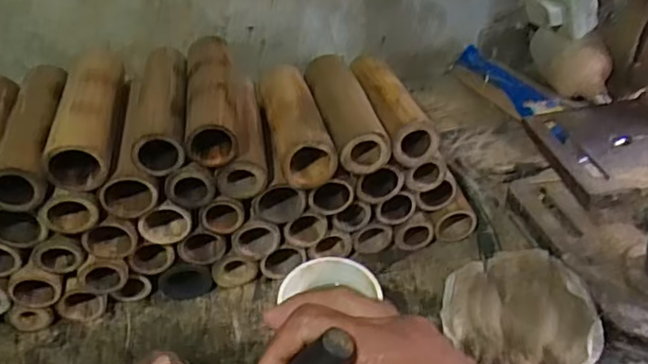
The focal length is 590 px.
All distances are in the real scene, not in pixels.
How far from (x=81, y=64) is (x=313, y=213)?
28.6cm

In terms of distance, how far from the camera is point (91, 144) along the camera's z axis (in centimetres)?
54.2

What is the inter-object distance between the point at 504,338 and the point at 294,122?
1.022 ft

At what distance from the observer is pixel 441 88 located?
1038mm

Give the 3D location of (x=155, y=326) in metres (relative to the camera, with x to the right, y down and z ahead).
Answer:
(-0.189, 0.163, 0.669)

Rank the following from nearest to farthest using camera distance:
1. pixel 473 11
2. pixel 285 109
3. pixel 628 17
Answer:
pixel 285 109 < pixel 628 17 < pixel 473 11

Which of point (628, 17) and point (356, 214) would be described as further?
point (628, 17)

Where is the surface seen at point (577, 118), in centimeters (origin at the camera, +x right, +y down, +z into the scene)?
(29.5, -7.3, 69.0)

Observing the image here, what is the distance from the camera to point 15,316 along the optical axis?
643 millimetres

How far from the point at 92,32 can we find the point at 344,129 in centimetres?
51.8

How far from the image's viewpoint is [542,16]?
423 millimetres

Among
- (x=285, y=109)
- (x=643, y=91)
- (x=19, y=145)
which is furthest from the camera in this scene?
(x=643, y=91)

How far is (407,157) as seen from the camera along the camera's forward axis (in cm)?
63.9

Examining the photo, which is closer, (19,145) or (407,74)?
(19,145)

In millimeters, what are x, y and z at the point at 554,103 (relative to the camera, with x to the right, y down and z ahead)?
(350, -119, 901)

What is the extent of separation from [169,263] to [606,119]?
527mm

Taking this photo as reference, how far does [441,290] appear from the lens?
68.4 cm

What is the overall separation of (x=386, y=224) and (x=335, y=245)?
6.6cm

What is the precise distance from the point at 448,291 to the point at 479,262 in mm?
63

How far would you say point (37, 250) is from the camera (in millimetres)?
602

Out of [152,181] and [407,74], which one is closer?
[152,181]

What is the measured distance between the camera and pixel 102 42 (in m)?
0.918

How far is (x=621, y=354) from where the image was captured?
0.578m
